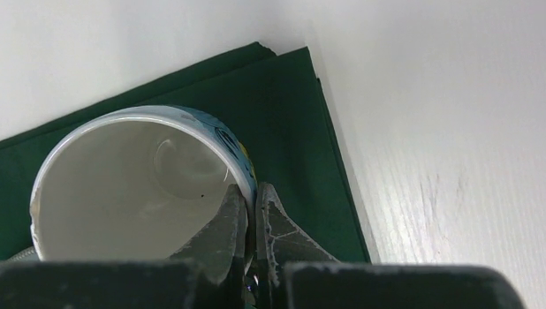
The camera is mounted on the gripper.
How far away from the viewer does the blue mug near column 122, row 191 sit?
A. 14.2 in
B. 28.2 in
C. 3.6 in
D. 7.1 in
D
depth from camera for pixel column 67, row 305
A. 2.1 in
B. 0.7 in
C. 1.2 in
C
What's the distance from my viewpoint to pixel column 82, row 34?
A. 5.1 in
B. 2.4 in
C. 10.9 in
C
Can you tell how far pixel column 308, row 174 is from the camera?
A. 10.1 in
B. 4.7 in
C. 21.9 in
A
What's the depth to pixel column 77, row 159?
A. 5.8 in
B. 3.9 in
A
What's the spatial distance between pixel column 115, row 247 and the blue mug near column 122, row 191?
1.1 in
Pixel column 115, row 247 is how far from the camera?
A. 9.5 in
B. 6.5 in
B
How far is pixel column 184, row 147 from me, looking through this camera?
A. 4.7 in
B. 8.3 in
B
